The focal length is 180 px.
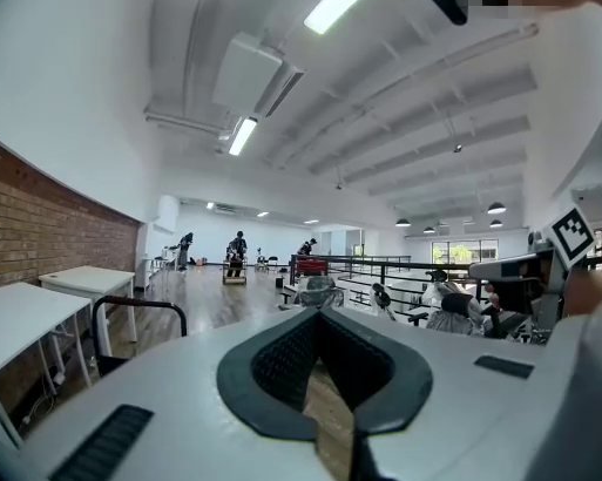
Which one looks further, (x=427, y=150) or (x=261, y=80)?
(x=427, y=150)

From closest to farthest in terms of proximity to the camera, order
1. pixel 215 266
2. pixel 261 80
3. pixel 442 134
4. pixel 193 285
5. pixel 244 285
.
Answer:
1. pixel 261 80
2. pixel 442 134
3. pixel 193 285
4. pixel 244 285
5. pixel 215 266

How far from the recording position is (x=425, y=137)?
2970 mm

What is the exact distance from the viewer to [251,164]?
166.73 inches

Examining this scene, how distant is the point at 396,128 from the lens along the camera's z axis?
2.84 metres

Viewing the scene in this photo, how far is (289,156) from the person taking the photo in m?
3.83

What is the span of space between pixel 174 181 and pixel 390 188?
19.846 feet

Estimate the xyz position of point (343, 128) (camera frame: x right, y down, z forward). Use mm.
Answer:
(741, -2008, 2735)

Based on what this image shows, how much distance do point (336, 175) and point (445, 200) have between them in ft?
13.89

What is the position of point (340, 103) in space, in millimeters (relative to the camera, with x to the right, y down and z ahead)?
(606, -2157, 2266)

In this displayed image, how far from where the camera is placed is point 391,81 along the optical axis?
163.1 cm

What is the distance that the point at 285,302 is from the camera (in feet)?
9.42

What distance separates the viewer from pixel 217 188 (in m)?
3.84

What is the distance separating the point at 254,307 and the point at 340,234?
3.90 metres

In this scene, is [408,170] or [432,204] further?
[432,204]

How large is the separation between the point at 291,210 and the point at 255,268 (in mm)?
2612

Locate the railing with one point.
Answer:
[358,259]

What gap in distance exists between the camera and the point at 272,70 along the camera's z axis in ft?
3.99
